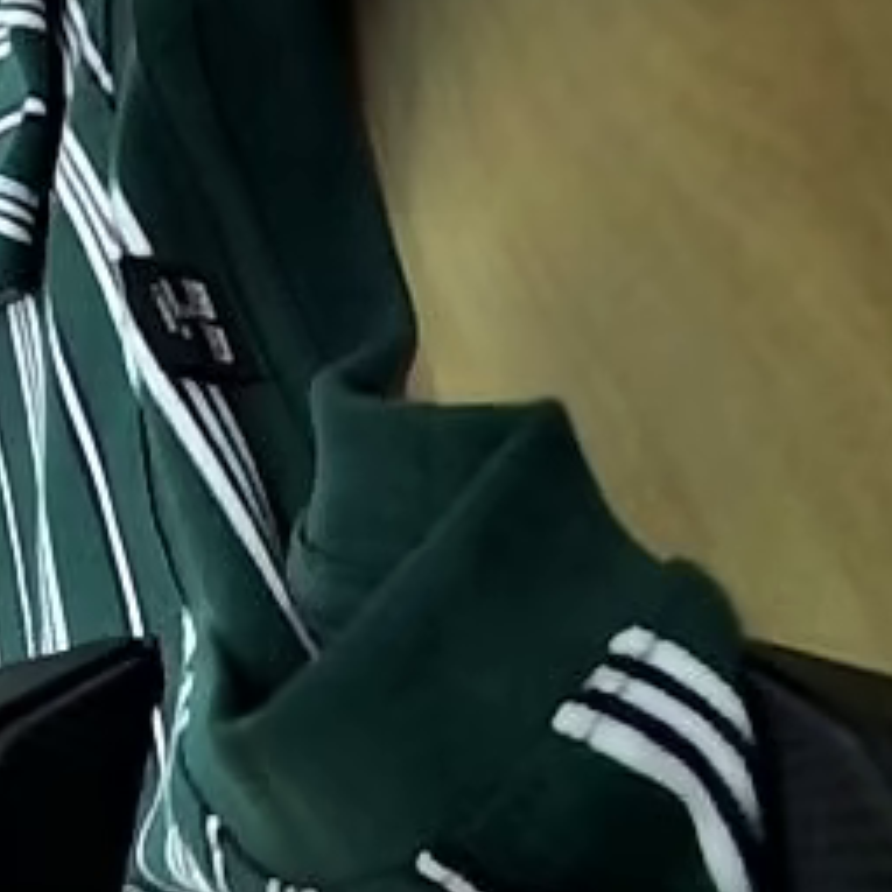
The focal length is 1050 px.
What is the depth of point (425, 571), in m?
0.098
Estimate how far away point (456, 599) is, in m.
0.097
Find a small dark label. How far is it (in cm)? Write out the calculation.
Pixel: (176, 302)
Opposite edges: (150, 258), (214, 382)
Size in pixels = √((214 − 150)² + (382 − 258)²) = 140 px
True size ≈ 1.9 cm
Depth = focal length × true size / size in pixels = 1050 × 1.9 / 140 = 14.2 cm
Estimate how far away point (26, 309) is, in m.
0.206
